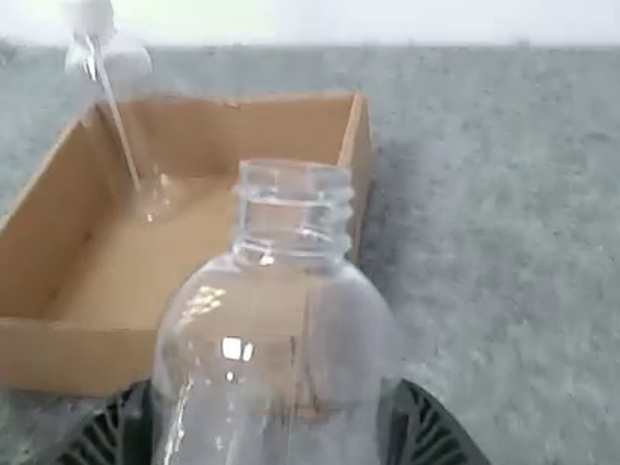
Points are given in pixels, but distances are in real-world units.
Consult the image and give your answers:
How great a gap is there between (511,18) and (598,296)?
224mm

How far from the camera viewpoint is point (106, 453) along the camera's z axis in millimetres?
104

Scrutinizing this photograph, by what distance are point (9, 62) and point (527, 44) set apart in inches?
15.24

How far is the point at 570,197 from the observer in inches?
13.53

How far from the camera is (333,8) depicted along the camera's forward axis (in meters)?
0.476

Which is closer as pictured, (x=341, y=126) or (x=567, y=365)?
(x=567, y=365)

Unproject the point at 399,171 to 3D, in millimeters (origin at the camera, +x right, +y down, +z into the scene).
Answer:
(49, -33, 378)

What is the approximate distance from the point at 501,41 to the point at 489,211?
167mm

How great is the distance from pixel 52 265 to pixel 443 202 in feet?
0.660

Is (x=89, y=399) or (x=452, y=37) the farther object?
(x=452, y=37)

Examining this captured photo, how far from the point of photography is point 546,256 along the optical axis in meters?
0.317

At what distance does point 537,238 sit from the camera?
1.069ft

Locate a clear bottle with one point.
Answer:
(268, 356)

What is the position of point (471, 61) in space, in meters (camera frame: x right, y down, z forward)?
(0.104, -0.110, 0.451)

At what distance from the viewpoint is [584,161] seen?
36.2 centimetres

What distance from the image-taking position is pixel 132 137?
369 millimetres

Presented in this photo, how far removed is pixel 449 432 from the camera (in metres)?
0.110

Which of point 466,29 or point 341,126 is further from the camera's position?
point 466,29
